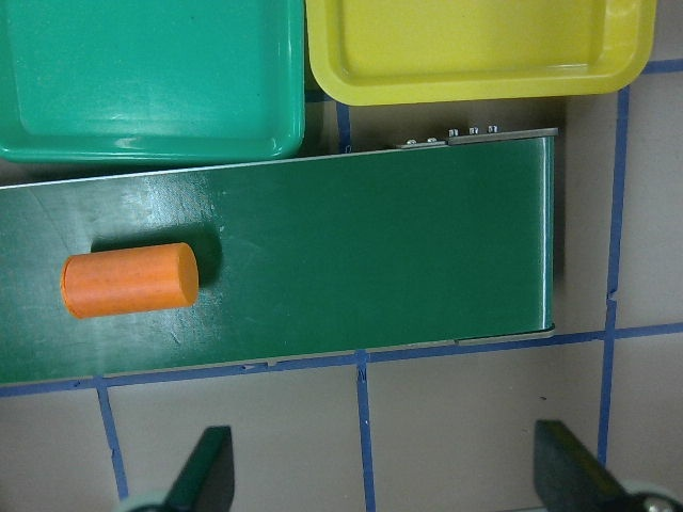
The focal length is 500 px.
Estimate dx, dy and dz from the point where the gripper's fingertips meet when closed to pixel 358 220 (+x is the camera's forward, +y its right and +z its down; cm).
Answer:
(20.0, -0.1, -8.4)

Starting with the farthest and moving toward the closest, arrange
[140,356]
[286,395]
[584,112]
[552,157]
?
[286,395]
[584,112]
[140,356]
[552,157]

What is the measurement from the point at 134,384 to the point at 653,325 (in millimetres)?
490

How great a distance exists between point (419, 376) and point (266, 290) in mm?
186

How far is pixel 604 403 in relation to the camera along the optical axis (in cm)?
48.8

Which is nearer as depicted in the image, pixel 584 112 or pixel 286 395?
pixel 584 112

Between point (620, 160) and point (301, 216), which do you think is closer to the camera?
point (301, 216)

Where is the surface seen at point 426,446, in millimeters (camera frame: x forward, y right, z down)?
(492, 82, 189)

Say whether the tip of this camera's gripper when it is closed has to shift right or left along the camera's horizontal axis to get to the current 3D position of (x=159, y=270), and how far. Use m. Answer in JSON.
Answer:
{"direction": "left", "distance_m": 0.136}

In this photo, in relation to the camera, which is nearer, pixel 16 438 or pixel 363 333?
pixel 363 333

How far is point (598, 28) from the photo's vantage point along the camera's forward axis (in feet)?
1.29

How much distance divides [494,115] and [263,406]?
33.6 cm

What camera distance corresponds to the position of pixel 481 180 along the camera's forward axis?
1.166 ft

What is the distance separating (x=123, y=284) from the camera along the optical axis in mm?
336

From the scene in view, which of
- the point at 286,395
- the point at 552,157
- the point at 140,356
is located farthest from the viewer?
the point at 286,395

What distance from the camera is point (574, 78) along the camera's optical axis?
1.243 ft

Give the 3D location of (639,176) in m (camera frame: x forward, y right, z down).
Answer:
(0.429, 0.256, -0.069)

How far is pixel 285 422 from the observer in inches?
18.87

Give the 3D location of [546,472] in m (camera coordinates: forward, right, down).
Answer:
(0.136, 0.056, 0.059)

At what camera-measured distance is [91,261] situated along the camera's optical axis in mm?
342

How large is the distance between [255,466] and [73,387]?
18.8 cm

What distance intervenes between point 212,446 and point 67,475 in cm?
45.8

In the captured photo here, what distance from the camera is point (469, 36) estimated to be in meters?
0.40

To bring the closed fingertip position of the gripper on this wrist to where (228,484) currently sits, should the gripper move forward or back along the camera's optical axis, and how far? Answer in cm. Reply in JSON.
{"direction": "back", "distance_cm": 2.0}

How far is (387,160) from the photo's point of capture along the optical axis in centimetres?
35.0

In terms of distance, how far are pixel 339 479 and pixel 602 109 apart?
0.42 meters

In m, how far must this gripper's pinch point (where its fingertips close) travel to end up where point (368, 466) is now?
0.37
